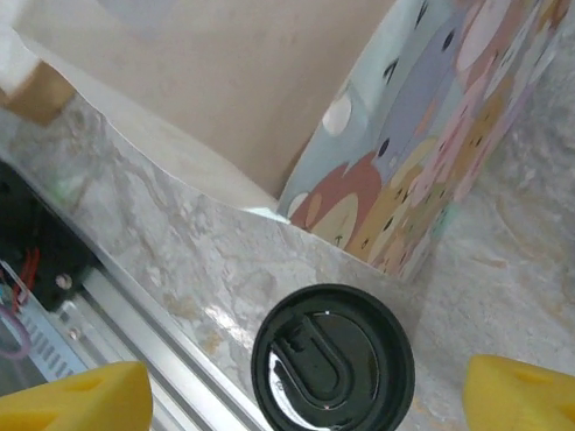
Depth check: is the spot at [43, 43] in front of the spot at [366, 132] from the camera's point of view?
No.
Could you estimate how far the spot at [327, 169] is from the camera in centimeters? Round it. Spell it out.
Eleven centimetres.
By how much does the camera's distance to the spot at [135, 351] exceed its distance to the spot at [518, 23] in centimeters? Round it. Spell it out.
Twenty-two centimetres.
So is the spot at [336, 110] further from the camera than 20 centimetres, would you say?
No.
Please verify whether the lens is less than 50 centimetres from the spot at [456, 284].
Yes.
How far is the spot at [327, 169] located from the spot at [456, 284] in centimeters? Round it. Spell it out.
Twenty-six centimetres.
